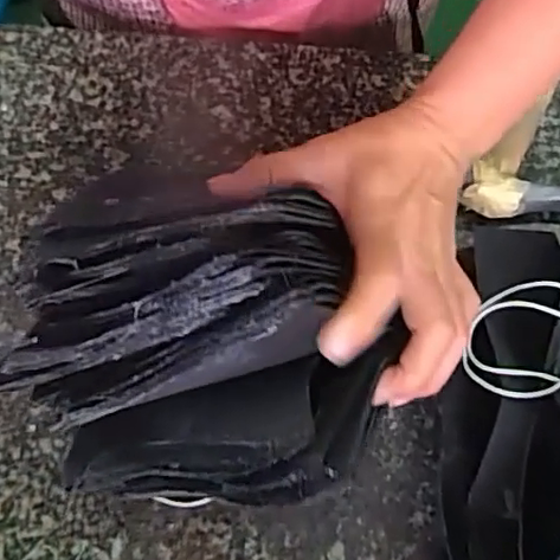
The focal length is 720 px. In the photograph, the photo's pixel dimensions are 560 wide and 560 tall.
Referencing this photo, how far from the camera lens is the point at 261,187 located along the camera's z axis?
1.055ft

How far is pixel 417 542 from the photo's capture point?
0.346 metres

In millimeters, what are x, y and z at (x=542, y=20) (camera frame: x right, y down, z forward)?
(113, -111, 300)

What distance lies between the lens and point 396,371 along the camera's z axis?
11.60 inches

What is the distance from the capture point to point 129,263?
28.1 centimetres

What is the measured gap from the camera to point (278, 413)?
28.5 centimetres

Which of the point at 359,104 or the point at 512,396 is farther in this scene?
the point at 359,104

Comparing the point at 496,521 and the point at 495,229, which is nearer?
the point at 496,521

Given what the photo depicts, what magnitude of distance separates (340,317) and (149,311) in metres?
0.070

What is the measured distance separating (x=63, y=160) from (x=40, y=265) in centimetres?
11.8

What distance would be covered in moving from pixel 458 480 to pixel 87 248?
0.661ft

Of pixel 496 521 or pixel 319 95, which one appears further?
pixel 319 95

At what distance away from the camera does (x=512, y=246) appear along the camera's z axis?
405 mm

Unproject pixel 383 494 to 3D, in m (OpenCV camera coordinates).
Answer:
(0.051, 0.106, 0.355)

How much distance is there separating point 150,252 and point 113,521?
15.2cm

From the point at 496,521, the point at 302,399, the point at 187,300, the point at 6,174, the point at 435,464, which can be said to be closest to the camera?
the point at 187,300

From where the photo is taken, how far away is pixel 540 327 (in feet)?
1.128

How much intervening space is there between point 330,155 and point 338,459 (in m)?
0.134

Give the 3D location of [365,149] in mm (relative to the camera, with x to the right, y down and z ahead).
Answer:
(38, -58, 318)

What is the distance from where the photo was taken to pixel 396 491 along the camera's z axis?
355 millimetres

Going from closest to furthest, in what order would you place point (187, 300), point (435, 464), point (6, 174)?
point (187, 300) < point (435, 464) < point (6, 174)

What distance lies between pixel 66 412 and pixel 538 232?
0.886ft

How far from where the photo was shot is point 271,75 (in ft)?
1.404
